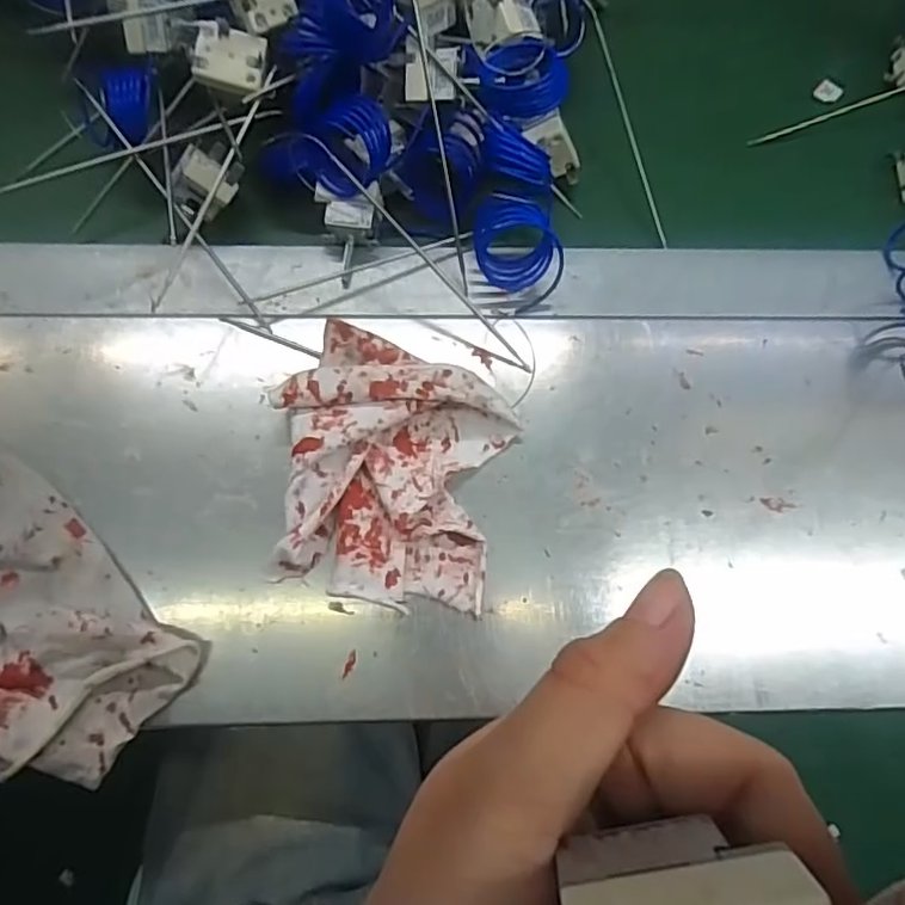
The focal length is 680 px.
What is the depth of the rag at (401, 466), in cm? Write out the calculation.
Endpoints: (392, 343), (392, 608)
True span: about 13.7 cm
Span in the image = 608 - 343 = 265 px
Depth = focal length * true span / span in the image = 680 * 13.7 / 265 = 35.2 cm
